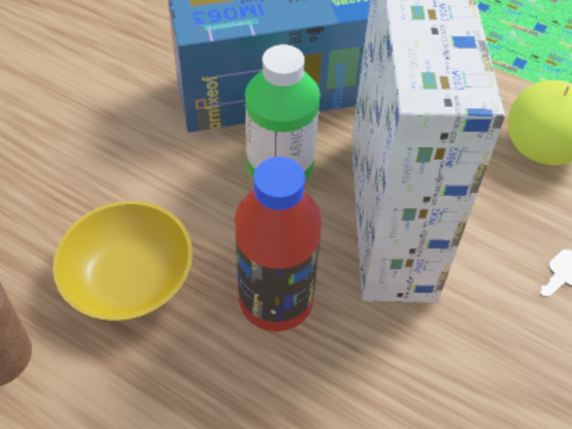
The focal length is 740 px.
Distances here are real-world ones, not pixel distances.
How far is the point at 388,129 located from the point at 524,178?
23.9 centimetres

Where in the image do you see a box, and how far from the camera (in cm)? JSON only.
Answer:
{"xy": [419, 121], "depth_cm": 39.7}

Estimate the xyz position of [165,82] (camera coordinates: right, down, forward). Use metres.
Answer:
(-0.112, -0.123, 0.684)

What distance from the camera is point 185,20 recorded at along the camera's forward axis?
581 mm

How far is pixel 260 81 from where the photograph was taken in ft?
1.797

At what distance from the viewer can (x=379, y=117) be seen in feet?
1.542

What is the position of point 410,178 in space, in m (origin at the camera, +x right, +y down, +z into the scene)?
(0.073, -0.021, 0.438)

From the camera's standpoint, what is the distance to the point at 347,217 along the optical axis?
0.601m

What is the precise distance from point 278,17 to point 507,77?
0.799 feet

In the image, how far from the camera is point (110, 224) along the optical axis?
0.572 metres

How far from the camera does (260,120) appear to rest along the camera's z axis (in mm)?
554

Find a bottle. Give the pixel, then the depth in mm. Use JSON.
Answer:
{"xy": [276, 247], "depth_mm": 458}

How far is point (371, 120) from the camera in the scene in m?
0.511

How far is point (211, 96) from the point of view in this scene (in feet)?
2.026
